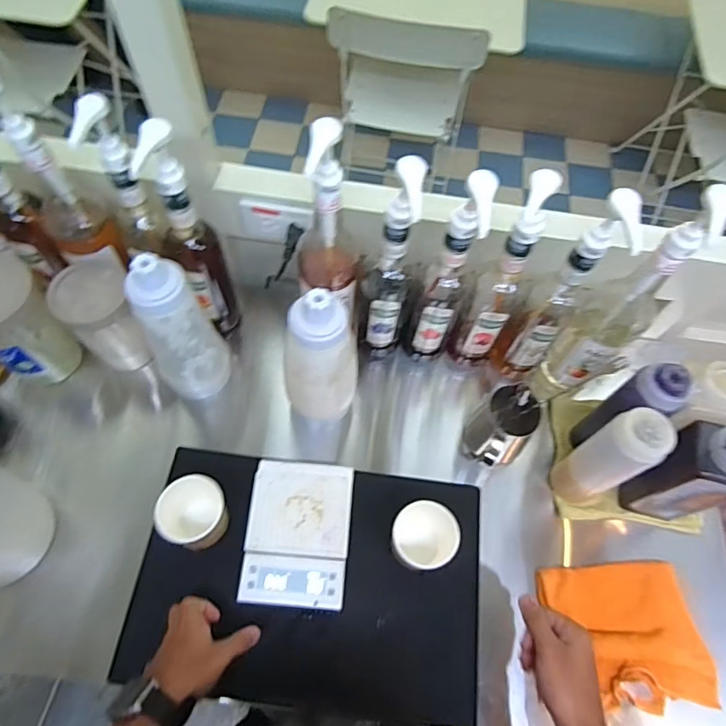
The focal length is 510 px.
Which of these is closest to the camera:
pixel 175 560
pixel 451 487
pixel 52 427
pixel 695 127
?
pixel 175 560

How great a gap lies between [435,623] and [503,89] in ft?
7.454

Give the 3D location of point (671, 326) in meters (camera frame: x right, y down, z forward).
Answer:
(0.520, -0.061, 0.860)

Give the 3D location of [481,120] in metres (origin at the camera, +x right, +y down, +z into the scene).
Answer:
(0.539, -1.108, 2.329)

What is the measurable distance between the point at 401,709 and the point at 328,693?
93 millimetres

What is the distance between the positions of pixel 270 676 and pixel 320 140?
25.18 inches

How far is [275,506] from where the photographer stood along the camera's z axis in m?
0.693

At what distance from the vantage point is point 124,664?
618 millimetres

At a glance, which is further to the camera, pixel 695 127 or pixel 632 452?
pixel 695 127

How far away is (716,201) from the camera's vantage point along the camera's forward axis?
49.5 cm

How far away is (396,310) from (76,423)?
2.170 ft

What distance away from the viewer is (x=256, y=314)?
1037 mm

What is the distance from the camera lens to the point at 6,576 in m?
0.633

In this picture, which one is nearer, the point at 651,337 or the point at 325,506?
the point at 325,506

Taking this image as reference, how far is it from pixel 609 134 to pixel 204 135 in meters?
2.177

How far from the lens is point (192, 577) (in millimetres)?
652

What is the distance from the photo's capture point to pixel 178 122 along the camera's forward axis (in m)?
0.598

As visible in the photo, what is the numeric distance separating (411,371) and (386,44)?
38.04 inches

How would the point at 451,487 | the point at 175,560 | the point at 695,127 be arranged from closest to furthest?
the point at 175,560
the point at 451,487
the point at 695,127

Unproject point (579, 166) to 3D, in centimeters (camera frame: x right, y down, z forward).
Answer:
(98.8, -89.9, 233.1)

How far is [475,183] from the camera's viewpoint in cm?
52.2

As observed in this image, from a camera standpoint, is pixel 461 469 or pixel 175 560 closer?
pixel 175 560

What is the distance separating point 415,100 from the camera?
165.5 cm
